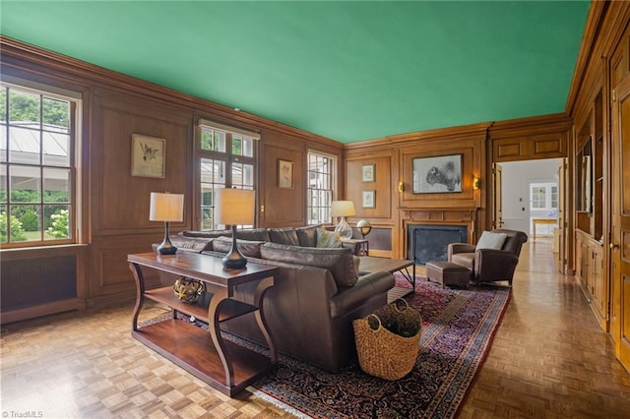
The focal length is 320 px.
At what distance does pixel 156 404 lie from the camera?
1852 millimetres

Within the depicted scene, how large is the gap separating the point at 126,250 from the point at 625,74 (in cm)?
505

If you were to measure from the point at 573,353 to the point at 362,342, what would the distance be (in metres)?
1.74

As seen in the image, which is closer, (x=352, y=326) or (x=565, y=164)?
(x=352, y=326)

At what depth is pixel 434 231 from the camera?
641 cm

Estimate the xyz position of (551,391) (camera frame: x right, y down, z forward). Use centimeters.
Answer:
(145, 112, 195)

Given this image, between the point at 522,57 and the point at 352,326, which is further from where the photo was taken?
the point at 522,57

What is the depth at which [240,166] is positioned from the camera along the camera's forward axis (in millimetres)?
5359

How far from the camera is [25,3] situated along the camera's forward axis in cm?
245

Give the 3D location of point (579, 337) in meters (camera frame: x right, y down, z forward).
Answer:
(2.30, 1.12, 2.76)

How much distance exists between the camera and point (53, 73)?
3305 millimetres

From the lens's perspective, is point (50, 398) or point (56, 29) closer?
point (50, 398)

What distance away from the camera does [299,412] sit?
1.77m

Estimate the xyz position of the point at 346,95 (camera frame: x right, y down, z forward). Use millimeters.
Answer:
(446, -1584, 4422)

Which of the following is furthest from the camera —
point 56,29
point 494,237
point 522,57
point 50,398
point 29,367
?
point 494,237

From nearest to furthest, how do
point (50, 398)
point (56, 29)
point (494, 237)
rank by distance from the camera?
point (50, 398)
point (56, 29)
point (494, 237)

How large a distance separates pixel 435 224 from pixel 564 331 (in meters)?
3.62

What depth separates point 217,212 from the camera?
2.28 meters

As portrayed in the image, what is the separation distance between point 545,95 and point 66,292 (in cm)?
648

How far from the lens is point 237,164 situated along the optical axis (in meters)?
5.31

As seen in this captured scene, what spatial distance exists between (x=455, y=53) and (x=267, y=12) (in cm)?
191

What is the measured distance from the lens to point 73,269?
3496 millimetres

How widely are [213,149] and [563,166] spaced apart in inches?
230
